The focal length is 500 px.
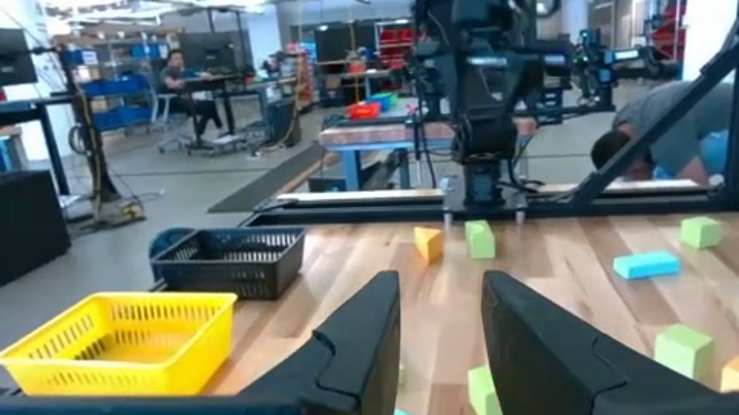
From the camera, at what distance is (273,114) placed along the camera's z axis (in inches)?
207.93

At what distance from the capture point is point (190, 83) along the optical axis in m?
5.149

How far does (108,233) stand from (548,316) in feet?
14.107

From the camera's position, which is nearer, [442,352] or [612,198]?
[442,352]

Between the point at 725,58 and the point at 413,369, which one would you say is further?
the point at 725,58

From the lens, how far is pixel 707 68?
0.628 meters

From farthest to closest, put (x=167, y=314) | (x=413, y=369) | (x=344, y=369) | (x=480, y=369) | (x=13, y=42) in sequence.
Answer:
(x=13, y=42)
(x=167, y=314)
(x=413, y=369)
(x=480, y=369)
(x=344, y=369)

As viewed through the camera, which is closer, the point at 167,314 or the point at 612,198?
the point at 167,314

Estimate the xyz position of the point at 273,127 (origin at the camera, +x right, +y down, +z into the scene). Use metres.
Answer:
(-1.008, -0.844, 5.343)

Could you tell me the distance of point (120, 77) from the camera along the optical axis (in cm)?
503.5

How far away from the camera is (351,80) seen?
504.3 cm

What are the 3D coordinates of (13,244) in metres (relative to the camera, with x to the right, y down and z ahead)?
(-2.206, 0.229, 3.197)

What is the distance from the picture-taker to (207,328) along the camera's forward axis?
0.408 m

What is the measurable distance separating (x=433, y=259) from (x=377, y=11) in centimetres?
466.1

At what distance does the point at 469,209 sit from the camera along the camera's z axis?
744 mm

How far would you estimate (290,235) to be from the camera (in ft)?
2.167

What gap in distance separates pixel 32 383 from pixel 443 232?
1.655 ft

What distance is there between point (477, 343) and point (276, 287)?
0.780 feet

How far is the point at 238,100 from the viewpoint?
5.615 meters

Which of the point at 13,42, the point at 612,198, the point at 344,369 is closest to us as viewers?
the point at 344,369

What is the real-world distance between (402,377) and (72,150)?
16.073 ft

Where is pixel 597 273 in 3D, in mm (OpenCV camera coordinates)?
(257, 75, 544)

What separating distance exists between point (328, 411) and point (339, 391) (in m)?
0.013
